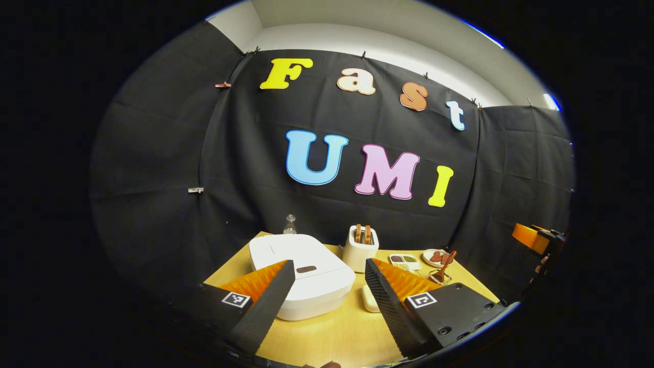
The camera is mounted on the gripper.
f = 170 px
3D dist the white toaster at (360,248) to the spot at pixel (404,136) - 27.5 inches
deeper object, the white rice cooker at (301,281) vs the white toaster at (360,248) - The white toaster
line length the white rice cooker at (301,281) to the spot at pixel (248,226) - 26.1 inches
